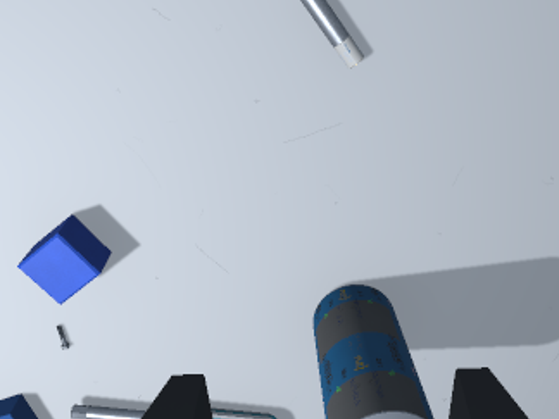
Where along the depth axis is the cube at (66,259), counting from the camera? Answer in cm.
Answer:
35.6
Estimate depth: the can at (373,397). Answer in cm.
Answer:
28.9
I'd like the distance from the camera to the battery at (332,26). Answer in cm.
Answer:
33.6
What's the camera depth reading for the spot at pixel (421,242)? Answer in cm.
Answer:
39.1
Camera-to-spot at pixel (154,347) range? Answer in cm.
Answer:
41.3
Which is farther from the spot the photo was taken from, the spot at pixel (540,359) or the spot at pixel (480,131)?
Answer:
spot at pixel (540,359)
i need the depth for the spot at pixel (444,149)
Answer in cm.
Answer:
37.0
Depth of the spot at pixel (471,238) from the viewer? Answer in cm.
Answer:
39.0
